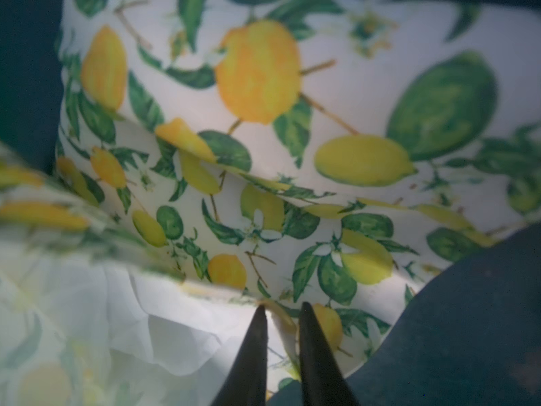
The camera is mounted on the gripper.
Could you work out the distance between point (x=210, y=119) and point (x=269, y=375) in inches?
roughly 5.2in
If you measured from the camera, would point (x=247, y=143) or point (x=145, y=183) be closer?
point (x=247, y=143)
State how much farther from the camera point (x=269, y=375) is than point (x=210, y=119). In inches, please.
roughly 2.6in
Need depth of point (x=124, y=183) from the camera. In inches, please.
roughly 4.6in
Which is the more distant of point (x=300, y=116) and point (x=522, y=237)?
point (x=522, y=237)
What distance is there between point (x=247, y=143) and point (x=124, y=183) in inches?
roughly 3.3in
